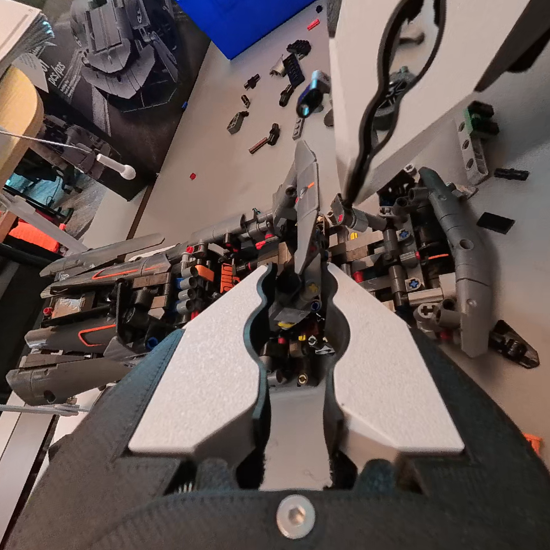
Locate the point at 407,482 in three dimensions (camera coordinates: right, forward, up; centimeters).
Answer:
(2.6, 5.6, -4.1)

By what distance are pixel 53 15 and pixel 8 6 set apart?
0.159 m

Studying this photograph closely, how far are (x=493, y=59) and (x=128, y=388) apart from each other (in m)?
0.151

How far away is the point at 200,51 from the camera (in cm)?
60.6

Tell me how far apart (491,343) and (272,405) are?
0.432 ft

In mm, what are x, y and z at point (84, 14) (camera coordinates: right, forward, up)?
(-234, 443, 321)

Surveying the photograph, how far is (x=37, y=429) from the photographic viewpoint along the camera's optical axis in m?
0.374

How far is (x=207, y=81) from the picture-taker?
1.800 feet

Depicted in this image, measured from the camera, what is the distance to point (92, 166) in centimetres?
46.9

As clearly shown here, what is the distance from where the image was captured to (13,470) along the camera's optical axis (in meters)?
0.366

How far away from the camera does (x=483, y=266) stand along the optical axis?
141mm

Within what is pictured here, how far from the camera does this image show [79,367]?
20.6 centimetres

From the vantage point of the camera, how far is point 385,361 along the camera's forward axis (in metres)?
0.079

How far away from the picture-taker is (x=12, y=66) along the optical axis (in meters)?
0.268

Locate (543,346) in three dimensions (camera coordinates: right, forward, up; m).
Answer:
(0.121, 0.129, -0.032)

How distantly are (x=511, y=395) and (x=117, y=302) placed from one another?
0.711 feet

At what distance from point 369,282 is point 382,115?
0.140 m

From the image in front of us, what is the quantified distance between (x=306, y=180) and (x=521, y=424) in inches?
5.43

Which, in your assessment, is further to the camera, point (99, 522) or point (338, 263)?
point (338, 263)
